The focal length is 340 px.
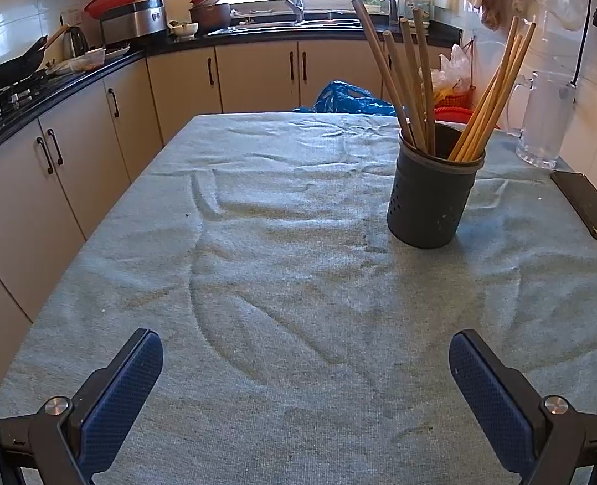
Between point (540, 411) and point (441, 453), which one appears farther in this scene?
point (441, 453)

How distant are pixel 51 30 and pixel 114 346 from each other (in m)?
1.861

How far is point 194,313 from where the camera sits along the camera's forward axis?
0.875 feet

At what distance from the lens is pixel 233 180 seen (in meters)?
0.422

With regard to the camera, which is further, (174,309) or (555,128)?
(555,128)

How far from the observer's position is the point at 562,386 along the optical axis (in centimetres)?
19.1

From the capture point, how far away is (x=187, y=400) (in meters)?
0.208

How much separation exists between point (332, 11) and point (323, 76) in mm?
593

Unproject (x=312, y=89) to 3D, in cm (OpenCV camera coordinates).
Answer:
(6.0, -67.5, 139.7)

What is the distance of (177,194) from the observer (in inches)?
15.84

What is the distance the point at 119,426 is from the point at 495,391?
4.06 inches

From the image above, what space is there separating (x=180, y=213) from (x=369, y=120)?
0.374 m

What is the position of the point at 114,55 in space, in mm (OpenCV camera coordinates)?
(-792, -792, 1140)

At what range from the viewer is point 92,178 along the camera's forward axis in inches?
43.01

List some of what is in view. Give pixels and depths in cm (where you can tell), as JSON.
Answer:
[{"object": "dark utensil holder", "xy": [432, 197], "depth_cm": 28.1}, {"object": "dark phone", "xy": [587, 205], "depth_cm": 35.5}, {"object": "wrinkled grey-green cloth", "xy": [288, 308], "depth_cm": 27.1}, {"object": "glass mug", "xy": [543, 119]}]

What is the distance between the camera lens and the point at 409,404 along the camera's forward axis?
0.203 m

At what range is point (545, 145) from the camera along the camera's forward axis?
438 mm

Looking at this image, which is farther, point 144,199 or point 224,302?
point 144,199
